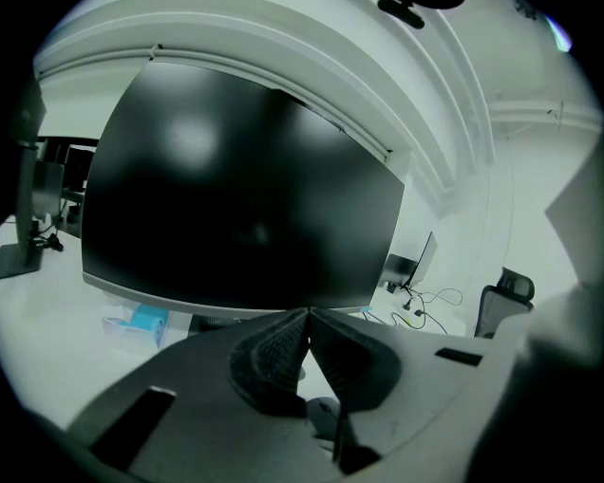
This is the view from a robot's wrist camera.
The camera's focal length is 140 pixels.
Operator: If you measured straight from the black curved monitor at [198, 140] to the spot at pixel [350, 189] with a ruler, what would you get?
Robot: Approximately 217 millimetres
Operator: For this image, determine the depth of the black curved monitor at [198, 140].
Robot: Approximately 118 millimetres
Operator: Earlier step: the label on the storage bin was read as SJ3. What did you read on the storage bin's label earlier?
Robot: It read SJ3.
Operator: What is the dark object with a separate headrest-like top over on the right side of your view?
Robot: It looks like the back of an office chair.
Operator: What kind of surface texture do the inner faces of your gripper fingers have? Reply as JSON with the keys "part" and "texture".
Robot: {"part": "inner faces of gripper fingers", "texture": "fine bumpy or grid-like"}
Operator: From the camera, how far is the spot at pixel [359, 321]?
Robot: Approximately 80 millimetres
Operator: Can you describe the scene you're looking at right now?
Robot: I'm looking through a wide, fisheye-like view at a bright room with white walls and white desks. A big dark screen fills much of the view, with more screens and loose cables on either side and a dark chair off to the right. My own gripper's two dark fingers reach in from the bottom.
